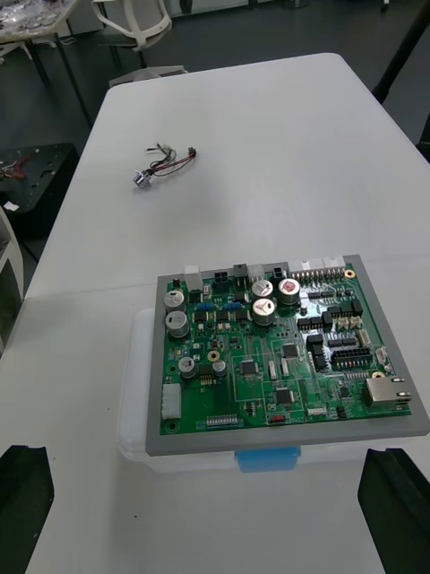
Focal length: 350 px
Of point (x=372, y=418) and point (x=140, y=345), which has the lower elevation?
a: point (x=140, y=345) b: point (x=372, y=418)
a
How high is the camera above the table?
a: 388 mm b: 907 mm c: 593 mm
a
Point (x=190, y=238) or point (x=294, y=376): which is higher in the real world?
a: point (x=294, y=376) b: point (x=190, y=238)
a
